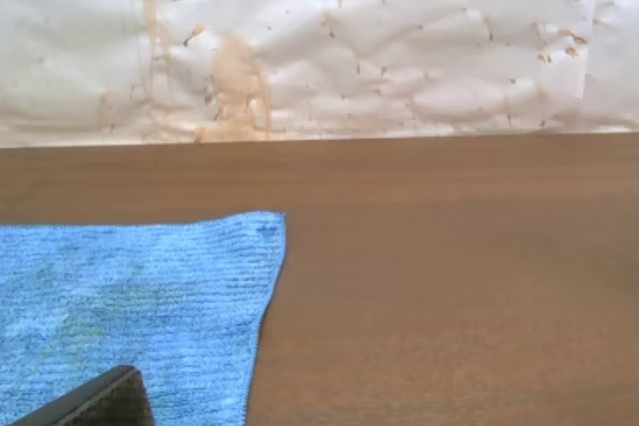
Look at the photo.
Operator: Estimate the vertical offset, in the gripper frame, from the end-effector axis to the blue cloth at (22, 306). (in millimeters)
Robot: Down by 152 millimeters.
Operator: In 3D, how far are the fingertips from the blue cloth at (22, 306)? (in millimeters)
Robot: 369 millimeters.
